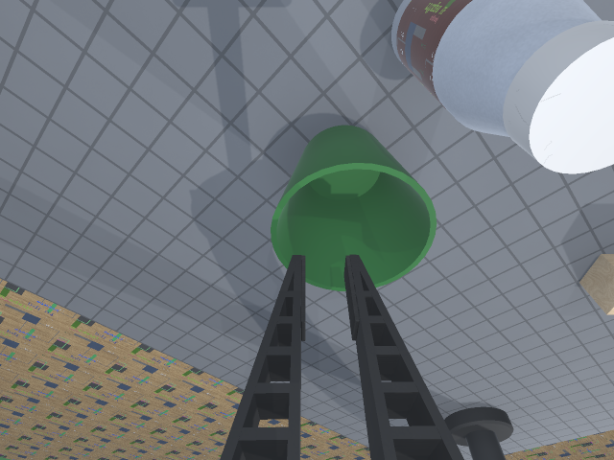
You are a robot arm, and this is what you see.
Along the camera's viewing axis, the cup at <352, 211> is 22.9cm out.
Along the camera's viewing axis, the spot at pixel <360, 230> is 21.5cm out.
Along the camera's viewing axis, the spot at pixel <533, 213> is 24.6cm out.
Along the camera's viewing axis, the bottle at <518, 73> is 7.6cm out.
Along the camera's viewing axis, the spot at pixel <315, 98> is 19.7cm out.
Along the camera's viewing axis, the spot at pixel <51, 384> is 207.4cm out.
